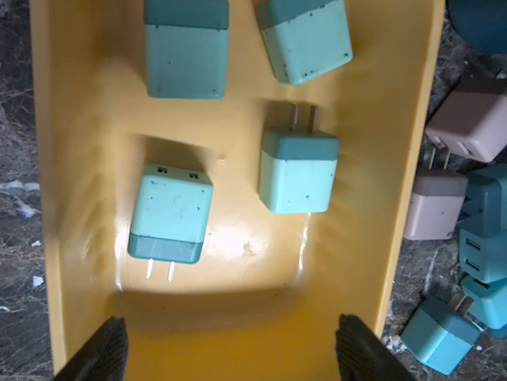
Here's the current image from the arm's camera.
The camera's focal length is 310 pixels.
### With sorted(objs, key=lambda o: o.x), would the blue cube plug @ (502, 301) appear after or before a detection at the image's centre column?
After

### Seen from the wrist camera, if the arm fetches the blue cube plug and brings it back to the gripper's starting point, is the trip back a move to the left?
Yes

